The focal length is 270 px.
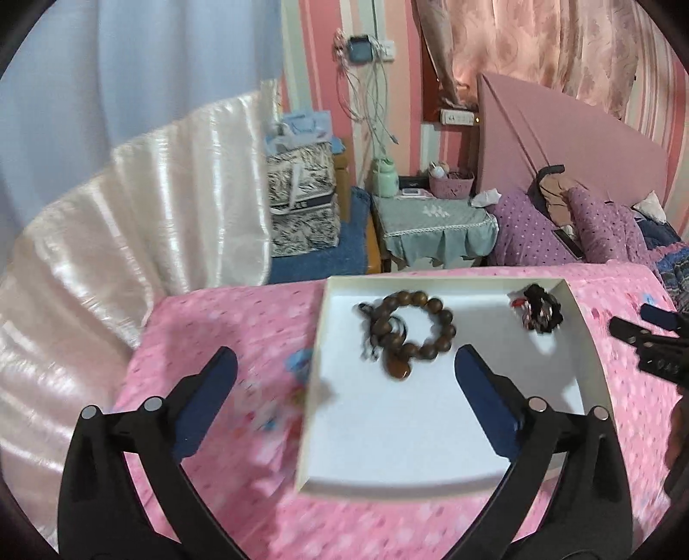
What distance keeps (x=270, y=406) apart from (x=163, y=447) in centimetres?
20.7

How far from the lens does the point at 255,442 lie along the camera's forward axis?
20.6 cm

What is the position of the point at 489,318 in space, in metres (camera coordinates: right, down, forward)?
(0.179, 0.054, 0.290)

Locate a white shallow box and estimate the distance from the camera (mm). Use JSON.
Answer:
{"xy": [430, 435], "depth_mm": 210}

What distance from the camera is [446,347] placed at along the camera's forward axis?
260mm

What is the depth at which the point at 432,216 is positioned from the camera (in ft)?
3.201

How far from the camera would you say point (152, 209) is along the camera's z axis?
33.1cm

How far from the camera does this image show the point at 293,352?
0.912 feet

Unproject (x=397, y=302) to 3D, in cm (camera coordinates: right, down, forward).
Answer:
(6.2, 3.1, 30.4)

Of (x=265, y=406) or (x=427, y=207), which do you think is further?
(x=427, y=207)

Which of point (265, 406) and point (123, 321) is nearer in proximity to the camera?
point (265, 406)

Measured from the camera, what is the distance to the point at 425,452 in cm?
19.9

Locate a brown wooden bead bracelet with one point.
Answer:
(409, 331)

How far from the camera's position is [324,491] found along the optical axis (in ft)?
0.586

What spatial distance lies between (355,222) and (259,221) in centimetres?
47.1

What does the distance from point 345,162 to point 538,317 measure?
0.754 metres

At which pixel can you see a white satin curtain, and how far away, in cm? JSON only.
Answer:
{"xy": [129, 224], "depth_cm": 25.6}

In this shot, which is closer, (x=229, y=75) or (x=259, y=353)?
(x=259, y=353)

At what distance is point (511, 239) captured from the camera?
82.8cm

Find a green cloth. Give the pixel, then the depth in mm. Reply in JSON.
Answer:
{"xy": [430, 224], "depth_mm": 940}

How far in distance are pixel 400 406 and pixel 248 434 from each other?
15.1cm
